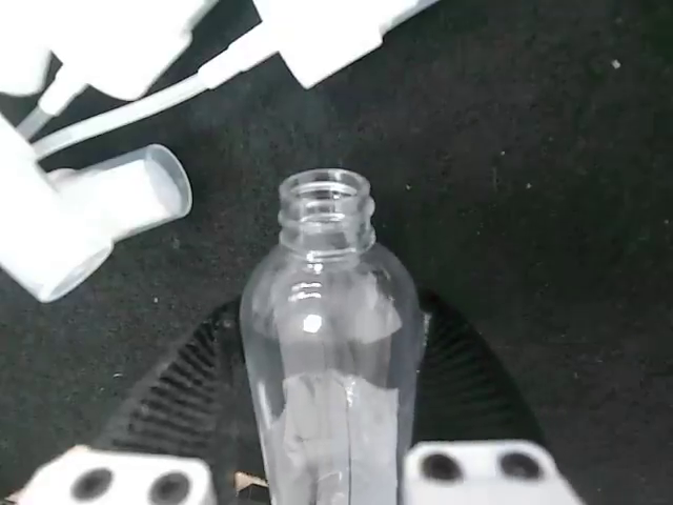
The depth of the spray tops at (95, 221) is 10.5 centimetres.
The depth of pixel (639, 62) is 10.0 centimetres.
The depth of pixel (591, 27) is 9.7 centimetres.
The depth of pixel (54, 96) is 10.1 centimetres.
The depth of pixel (244, 173) is 11.5 centimetres.
The depth of pixel (232, 233) is 12.3 centimetres.
The 3D distance between the spray tops at (95, 221) and pixel (54, 96) comes to 2.7 centimetres.
From where the picture was taken, pixel (288, 179) is about 11.4 centimetres away.
